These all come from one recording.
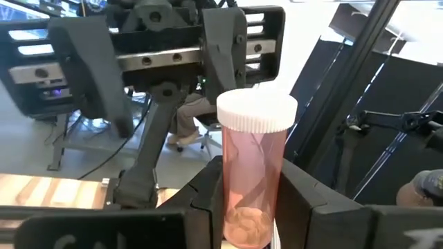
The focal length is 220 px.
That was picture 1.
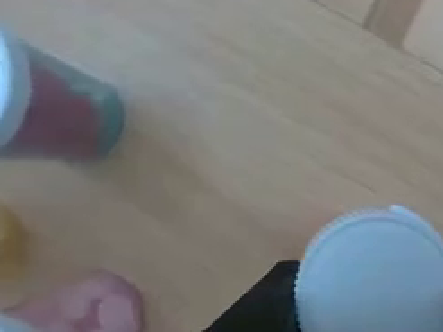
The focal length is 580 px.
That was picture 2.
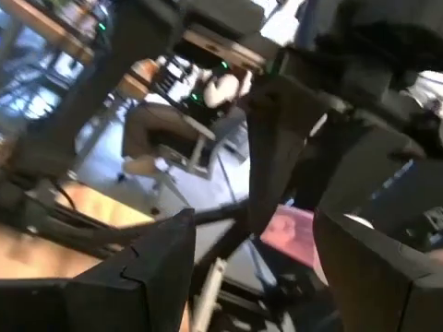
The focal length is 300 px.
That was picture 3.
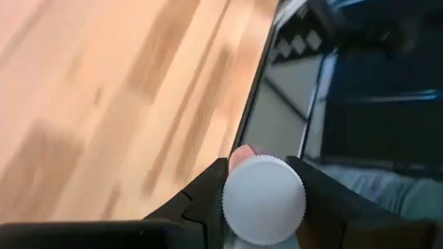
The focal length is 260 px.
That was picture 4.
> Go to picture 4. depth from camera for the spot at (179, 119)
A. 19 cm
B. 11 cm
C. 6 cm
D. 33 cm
D.
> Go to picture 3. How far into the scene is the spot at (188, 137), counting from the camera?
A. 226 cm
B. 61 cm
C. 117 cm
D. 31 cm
A.
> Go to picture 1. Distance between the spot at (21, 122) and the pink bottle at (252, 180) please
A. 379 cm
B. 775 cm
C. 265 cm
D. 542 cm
C.
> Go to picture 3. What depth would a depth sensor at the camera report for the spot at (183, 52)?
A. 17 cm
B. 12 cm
A.
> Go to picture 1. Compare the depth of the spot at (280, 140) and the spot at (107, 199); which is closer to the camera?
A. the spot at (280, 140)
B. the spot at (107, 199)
A.
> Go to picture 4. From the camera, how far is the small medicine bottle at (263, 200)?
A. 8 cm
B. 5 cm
A.
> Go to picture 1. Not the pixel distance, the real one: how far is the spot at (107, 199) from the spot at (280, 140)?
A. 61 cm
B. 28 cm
A.
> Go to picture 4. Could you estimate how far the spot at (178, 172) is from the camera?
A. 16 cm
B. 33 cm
B.
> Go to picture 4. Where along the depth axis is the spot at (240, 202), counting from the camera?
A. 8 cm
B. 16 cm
A.
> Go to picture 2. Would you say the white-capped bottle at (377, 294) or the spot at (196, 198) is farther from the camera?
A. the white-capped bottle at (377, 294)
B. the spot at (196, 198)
B.
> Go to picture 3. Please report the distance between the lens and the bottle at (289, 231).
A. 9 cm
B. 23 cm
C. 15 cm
C.
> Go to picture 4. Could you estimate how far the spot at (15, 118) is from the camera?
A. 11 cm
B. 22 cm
B.
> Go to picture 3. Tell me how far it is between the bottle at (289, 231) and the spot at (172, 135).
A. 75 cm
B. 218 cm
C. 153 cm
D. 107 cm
B.
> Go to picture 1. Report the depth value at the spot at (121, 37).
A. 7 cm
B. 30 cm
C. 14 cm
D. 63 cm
C.
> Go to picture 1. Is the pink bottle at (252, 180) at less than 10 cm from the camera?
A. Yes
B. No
A.
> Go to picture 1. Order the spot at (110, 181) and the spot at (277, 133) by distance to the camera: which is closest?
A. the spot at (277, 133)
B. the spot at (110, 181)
A.
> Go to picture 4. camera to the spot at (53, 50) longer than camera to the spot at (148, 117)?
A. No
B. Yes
A.
